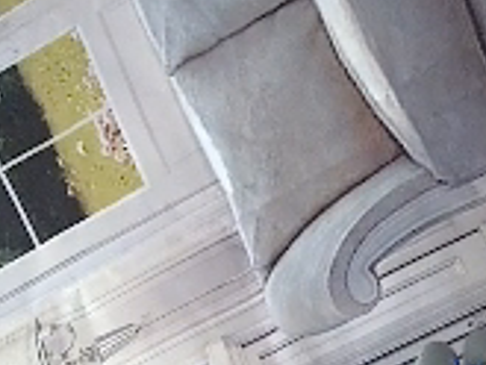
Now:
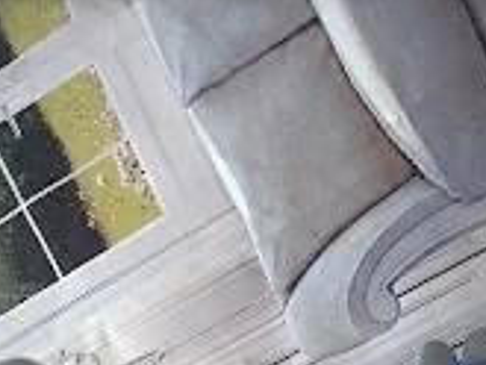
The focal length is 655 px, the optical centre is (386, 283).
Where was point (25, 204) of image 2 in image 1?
[2, 168]
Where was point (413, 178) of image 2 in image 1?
[399, 157]
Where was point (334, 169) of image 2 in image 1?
[319, 145]
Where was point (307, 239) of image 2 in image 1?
[289, 216]
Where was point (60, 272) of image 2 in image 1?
[37, 239]
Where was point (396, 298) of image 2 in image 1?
[377, 280]
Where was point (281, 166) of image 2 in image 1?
[265, 140]
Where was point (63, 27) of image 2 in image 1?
out of view
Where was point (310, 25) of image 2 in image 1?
out of view
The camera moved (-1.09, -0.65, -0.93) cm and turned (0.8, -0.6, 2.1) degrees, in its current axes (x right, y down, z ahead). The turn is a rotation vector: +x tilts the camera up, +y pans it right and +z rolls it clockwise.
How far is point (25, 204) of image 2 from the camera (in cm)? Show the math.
Same point in image 1: (2, 168)
Lens distortion: small, but non-square pixels can throw off triangulation
Estimated depth ≈ 64.7 cm
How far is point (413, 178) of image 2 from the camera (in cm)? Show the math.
Same point in image 1: (399, 157)
Lens distortion: small, but non-square pixels can throw off triangulation
Estimated depth ≈ 58.2 cm
